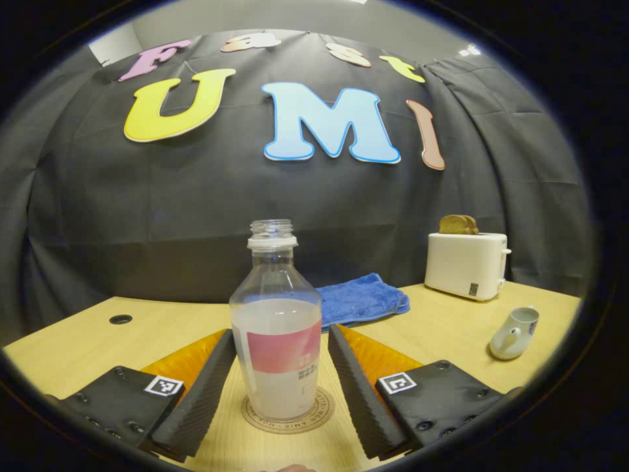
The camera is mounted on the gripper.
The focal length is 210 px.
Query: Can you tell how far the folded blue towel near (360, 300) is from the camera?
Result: I'd say 42.2 cm.
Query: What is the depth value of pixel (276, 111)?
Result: That's 47.3 cm.
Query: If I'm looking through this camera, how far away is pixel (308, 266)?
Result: 50.5 cm or so.
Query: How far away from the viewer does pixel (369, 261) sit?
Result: Close to 54.8 cm.
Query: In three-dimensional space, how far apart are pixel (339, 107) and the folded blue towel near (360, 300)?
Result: Around 59.7 cm, point to point.
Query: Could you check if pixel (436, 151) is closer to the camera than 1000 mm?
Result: yes
